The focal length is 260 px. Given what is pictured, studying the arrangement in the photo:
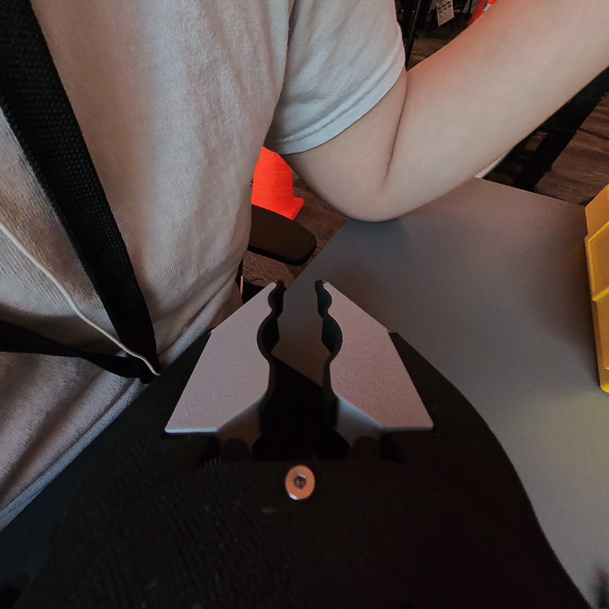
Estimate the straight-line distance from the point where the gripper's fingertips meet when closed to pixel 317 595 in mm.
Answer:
128

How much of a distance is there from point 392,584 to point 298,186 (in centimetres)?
179.3

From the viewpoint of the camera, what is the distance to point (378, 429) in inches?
2.50

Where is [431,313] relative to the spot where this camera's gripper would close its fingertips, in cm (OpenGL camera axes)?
(10.5, -2.1, -5.5)

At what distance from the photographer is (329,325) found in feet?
0.337

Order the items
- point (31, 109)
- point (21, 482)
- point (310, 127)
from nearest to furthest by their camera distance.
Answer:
point (31, 109) → point (21, 482) → point (310, 127)

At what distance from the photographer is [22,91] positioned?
7.5cm

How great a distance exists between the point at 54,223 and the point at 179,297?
67 mm

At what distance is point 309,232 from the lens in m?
0.409

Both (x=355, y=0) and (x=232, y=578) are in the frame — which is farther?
(x=355, y=0)

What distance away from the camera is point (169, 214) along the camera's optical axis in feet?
0.431

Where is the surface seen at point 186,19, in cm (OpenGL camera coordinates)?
(-4.9, 11.8, -10.6)

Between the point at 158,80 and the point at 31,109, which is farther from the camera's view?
the point at 158,80

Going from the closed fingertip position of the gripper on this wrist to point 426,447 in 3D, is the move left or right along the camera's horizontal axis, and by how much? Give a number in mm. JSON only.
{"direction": "right", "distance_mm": 30}

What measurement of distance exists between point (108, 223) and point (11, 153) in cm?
3.1

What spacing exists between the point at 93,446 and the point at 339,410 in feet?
0.449

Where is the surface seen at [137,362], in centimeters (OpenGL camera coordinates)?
(-9.4, -3.3, -14.3)

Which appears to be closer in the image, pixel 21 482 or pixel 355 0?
pixel 21 482

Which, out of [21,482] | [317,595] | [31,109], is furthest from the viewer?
[21,482]

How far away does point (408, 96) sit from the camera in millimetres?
197

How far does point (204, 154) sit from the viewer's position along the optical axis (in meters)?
0.133

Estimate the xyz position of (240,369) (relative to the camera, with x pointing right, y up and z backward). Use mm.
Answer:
(-20, -20, -80)

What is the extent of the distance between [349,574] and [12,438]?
6.27 inches

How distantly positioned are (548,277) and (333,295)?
0.798 ft

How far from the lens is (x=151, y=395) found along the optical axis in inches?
2.84

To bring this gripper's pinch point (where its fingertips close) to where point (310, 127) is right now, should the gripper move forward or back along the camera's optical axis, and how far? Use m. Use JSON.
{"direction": "forward", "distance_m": 0.042}

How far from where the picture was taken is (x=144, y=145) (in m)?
0.114
